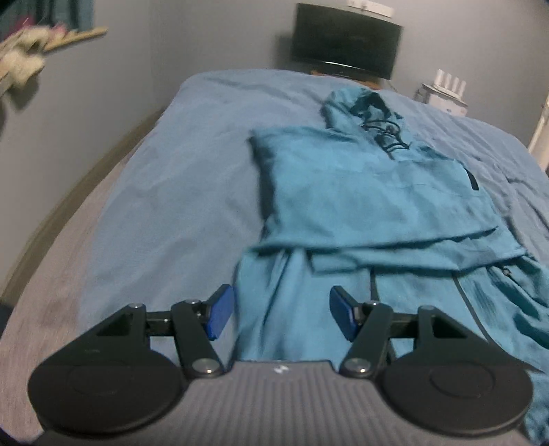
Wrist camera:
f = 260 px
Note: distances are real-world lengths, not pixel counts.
distance the spot at pixel x=341, y=22 to the spot at pixel x=281, y=261:
1.95 metres
the spot at pixel x=285, y=47 rearward offset from the spot at pixel x=303, y=281:
1.50 metres
the spot at pixel x=299, y=70 farther than the spot at pixel x=394, y=43 by:
0.44 metres
the spot at pixel x=279, y=371 camera range:
0.06 metres
